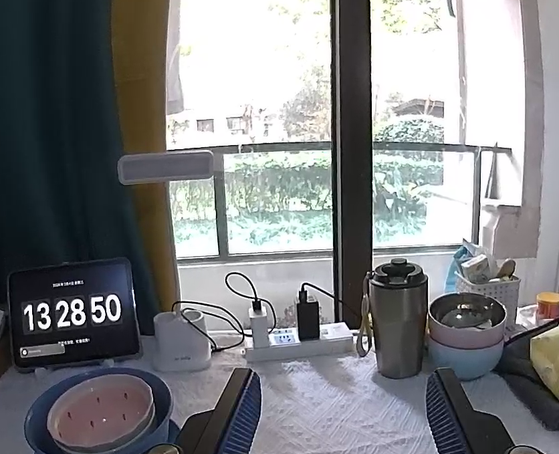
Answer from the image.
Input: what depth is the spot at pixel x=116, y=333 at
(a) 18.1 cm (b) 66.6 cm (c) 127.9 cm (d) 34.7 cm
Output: (b)
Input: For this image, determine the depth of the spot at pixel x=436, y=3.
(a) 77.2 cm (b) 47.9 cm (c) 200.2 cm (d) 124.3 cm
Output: (c)
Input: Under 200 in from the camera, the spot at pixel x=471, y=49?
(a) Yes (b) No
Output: (a)
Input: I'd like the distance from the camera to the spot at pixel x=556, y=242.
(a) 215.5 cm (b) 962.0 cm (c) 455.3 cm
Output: (a)
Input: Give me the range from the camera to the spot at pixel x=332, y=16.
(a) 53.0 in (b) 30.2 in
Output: (b)
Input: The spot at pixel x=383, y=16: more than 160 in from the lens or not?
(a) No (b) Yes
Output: (a)
